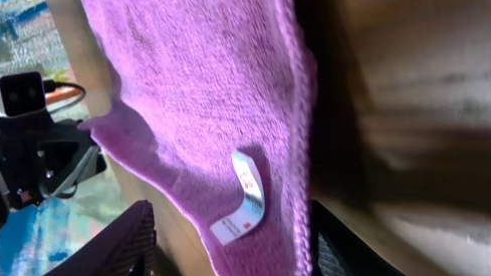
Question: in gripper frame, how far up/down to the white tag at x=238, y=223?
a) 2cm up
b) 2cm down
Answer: b

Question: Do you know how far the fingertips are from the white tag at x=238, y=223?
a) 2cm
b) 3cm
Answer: b

